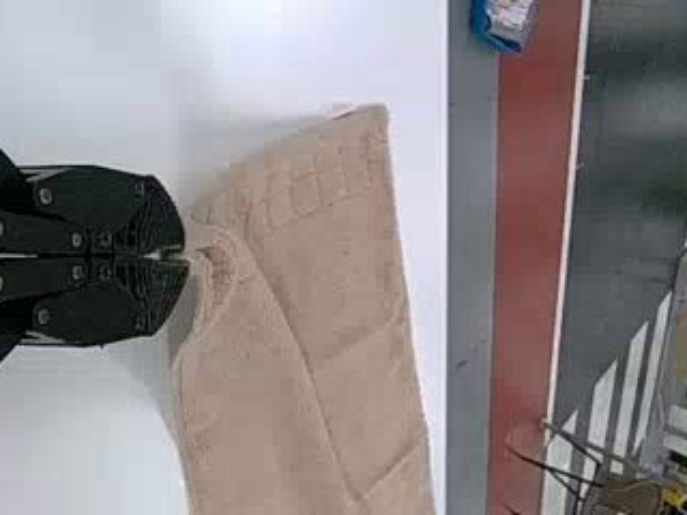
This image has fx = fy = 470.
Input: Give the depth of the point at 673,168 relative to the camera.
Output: about 14.7 ft
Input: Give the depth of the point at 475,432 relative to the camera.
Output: about 8.6 ft
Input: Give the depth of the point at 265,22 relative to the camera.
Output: about 1.1 ft
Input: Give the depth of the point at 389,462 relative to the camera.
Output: about 1.7 ft
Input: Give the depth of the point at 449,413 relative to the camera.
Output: about 7.7 ft
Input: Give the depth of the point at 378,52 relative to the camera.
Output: about 1.3 ft
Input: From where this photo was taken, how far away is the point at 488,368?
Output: about 8.3 ft
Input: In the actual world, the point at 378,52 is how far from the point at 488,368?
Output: about 7.9 ft
